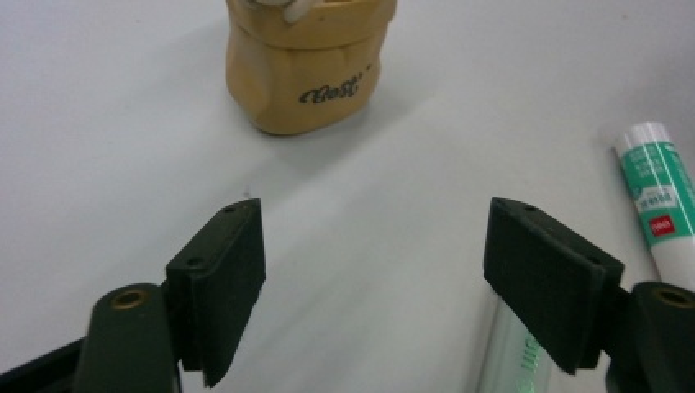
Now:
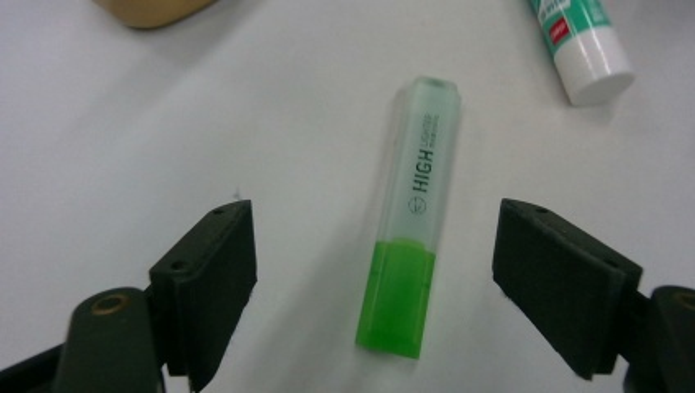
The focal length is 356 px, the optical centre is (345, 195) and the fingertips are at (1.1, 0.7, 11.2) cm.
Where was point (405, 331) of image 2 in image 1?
out of view
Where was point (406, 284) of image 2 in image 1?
out of view
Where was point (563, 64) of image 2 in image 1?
[662, 258]
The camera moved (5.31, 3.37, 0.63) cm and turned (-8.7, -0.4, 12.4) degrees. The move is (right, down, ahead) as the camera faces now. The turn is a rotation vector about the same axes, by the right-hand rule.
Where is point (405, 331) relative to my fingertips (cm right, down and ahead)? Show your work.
Match in image 1: out of view, so can't triangulate
Estimated depth ≈ 12.6 cm
Right of the camera = (x - centre x) · depth / focal length = (405 - 345) · 12.6 / 356 = 2.1 cm
Down from the camera = (y - centre y) · depth / focal length = (331 - 195) · 12.6 / 356 = 4.8 cm
Offset = (right, down, depth) - fingertips = (2.1, 4.8, 12.6) - (1.1, 0.7, 11.2) = (1.0, 4.1, 1.4) cm
If I closed now, would that point be between the fingertips? no
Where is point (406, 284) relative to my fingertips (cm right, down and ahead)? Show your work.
Match in image 1: out of view, so can't triangulate
Estimated depth ≈ 13.1 cm
Right of the camera = (x - centre x) · depth / focal length = (406 - 345) · 13.1 / 356 = 2.2 cm
Down from the camera = (y - centre y) · depth / focal length = (284 - 195) · 13.1 / 356 = 3.3 cm
Offset = (right, down, depth) - fingertips = (2.2, 3.3, 13.1) - (1.1, 0.7, 11.2) = (1.1, 2.6, 1.9) cm
If I closed now, would that point be between the fingertips? no
